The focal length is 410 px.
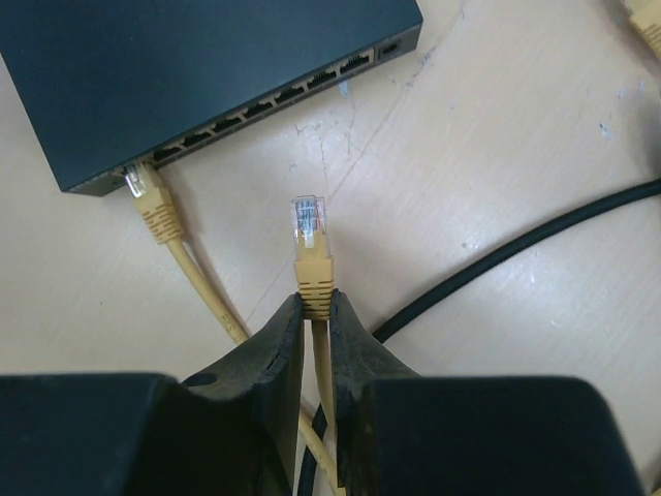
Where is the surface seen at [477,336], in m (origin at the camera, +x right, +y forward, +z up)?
(0.063, 0.178, -0.037)

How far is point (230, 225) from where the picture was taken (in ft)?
0.605

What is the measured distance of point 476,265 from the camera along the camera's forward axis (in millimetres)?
171

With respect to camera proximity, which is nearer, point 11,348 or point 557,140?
point 557,140

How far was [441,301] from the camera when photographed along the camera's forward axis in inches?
7.02

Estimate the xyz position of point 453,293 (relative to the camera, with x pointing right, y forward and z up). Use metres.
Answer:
(0.053, 0.178, -0.019)

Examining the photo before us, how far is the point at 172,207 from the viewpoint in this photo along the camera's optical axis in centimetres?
17.7

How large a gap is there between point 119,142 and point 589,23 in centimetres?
19.8

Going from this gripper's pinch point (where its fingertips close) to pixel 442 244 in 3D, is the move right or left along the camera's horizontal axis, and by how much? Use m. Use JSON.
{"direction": "right", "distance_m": 0.053}

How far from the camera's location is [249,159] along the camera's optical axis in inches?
7.17

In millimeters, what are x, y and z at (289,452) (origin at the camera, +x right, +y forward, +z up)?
(-10, 95, -47)

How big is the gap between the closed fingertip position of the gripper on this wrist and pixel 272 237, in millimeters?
48

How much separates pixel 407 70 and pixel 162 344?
0.542ft

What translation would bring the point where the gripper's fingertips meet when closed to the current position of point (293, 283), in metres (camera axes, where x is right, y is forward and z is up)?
(-0.012, 0.034, 0.005)

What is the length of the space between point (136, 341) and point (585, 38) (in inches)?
9.36

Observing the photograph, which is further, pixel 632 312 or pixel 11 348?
pixel 11 348

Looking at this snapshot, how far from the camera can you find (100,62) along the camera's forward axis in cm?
16.0

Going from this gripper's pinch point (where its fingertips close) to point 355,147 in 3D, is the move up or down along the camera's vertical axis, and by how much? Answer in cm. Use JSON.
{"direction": "up", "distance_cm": 6.4}

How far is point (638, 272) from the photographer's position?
17.1cm

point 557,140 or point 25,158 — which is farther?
point 25,158

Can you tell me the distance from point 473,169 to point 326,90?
72mm

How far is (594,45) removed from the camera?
0.550ft

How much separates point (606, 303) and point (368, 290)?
0.102m

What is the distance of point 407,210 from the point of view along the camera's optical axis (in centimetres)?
17.8

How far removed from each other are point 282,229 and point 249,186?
2.4 cm
